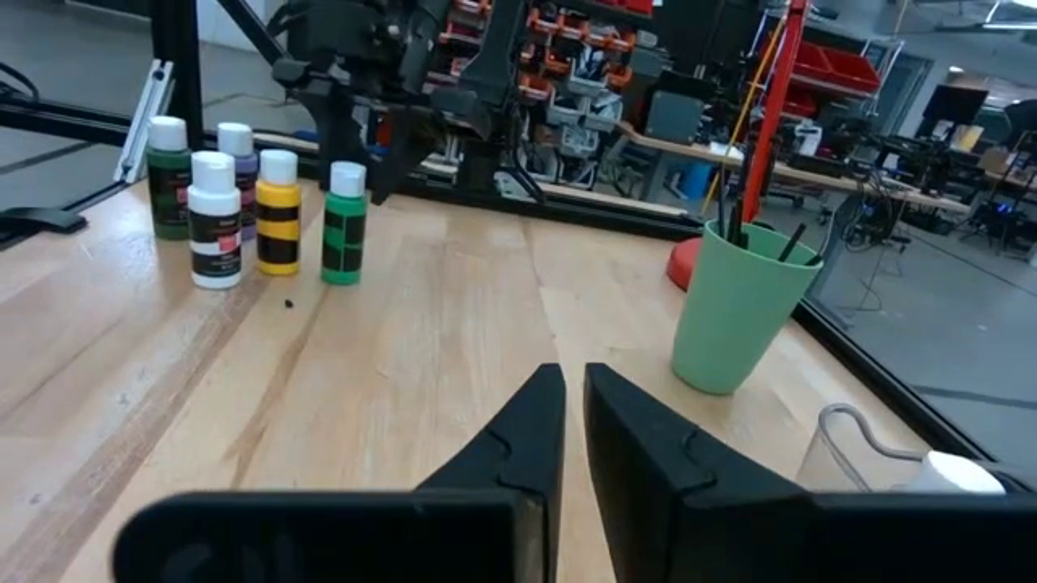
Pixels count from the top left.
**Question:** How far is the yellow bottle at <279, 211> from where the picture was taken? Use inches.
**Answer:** 16.3 inches

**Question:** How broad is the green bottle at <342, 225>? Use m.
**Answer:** 0.032 meters

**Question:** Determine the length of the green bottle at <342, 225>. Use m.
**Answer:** 0.104 meters

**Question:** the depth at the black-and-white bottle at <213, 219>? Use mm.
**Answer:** 372 millimeters

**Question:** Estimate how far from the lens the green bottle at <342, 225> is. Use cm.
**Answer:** 42.6 centimeters

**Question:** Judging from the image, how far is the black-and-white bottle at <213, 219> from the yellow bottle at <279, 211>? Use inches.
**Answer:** 2.0 inches

